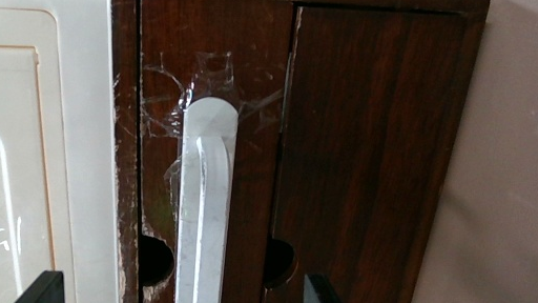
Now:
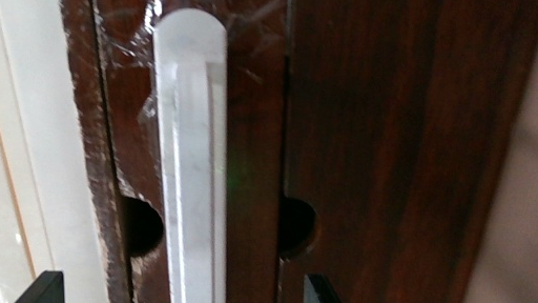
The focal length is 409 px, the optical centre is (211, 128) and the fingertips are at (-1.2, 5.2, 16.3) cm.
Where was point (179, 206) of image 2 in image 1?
[199, 246]
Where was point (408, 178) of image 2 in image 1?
[365, 226]
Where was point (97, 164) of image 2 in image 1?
[126, 210]
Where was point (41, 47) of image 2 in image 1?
[91, 117]
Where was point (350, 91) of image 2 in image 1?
[325, 160]
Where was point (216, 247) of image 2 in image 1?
[220, 279]
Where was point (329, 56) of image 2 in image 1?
[311, 134]
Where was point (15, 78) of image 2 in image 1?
[67, 140]
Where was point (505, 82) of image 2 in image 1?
[435, 158]
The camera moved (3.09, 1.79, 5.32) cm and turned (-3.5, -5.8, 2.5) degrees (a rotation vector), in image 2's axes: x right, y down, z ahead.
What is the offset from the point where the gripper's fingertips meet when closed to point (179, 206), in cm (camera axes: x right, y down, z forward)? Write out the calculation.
Match in image 1: (199, 246)
Lens distortion: small
Without the rotation = (199, 246) rotated by (3.5, 5.8, -2.5) degrees = (245, 219)
Shift in x = 245 − 179 = 66 px
Pixels from centre = 245 − 211 = 34 px
Depth = (focal length × move right − pixels from centre × move ahead) / shift = (409 × 3.09 − 34 × 5.32) / 66 = (1263.81 − 180.88) / 66 = 1082.93 / 66 = 16.4 cm
Right of the camera = (x − centre x) × depth / focal length = (179 − 211) × 16.4 / 409 = -1.3 cm
Down from the camera = (y − centre y) × depth / focal length = (206 − 128) × 16.4 / 409 = 3.1 cm
From the fingertips = (right, down, depth) − fingertips = (-1.3, 3.1, 16.4) − (-1.2, 5.2, 16.3) = (-0.1, -2.1, 0.1) cm
Is that point where the fingertips would close? no
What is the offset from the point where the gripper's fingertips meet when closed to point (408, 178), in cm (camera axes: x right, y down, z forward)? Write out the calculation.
Match in image 1: (365, 226)
Lens distortion: small
Without the rotation = (365, 226) rotated by (3.5, 5.8, -2.5) degrees = (416, 196)
Shift in y = 196 − 178 = 18 px
Pixels from centre = 196 − 128 = 68 px
Depth = (focal length × move down − pixels from centre × move ahead) / shift = (409 × 1.79 − 68 × 5.32) / 18 = (732.11 − 361.76) / 18 = 370.35 / 18 = 20.6 cm
Right of the camera = (x − centre x) × depth / focal length = (408 − 211) × 20.6 / 409 = 9.9 cm
Down from the camera = (y − centre y) × depth / focal length = (178 − 128) × 20.6 / 409 = 2.5 cm
From the fingertips = (right, down, depth) − fingertips = (9.9, 2.5, 20.6) − (-1.2, 5.2, 16.3) = (11.1, -2.7, 4.3) cm
Is that point where the fingertips would close? no
